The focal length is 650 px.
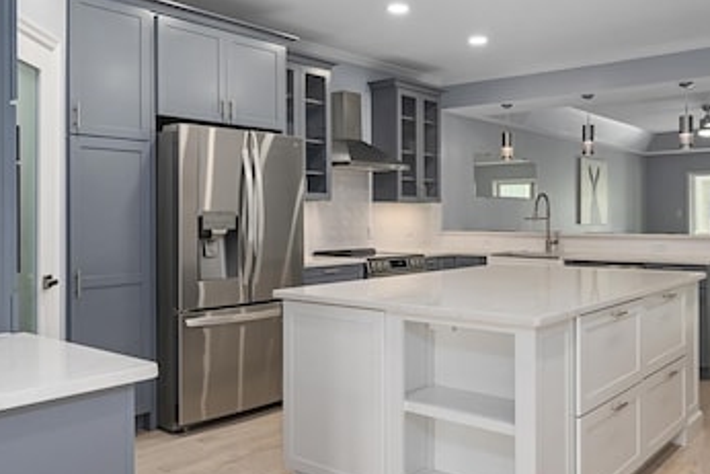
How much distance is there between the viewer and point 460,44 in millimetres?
5421

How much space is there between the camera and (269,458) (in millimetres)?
3427

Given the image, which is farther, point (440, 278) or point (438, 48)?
point (438, 48)

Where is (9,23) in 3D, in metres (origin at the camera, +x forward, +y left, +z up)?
(1.95, 0.97, 0.61)

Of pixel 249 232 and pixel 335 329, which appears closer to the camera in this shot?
pixel 335 329

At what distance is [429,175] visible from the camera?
662cm

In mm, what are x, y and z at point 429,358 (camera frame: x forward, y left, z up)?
(2733, -328, -512)

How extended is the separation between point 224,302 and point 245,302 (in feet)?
0.47

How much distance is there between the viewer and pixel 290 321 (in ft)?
9.51

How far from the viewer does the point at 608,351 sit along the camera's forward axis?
2480 millimetres

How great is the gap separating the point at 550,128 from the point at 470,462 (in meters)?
7.07

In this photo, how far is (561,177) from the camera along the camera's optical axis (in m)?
9.51

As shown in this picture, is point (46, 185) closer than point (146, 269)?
Yes

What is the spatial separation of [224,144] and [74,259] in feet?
3.43

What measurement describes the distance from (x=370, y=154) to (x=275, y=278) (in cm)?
165

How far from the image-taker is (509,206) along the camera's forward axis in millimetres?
7988

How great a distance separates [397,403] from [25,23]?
230cm

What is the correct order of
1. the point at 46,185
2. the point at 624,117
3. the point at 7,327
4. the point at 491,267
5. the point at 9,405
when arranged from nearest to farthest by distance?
the point at 9,405 < the point at 7,327 < the point at 46,185 < the point at 491,267 < the point at 624,117

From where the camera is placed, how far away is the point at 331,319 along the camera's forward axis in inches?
107

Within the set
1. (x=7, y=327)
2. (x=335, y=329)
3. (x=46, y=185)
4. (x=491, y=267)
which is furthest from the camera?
(x=491, y=267)

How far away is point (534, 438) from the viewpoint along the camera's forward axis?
6.93ft

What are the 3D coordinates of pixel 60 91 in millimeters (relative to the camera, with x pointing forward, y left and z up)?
(3435, 1457, 737)

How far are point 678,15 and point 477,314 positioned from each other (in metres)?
3.46
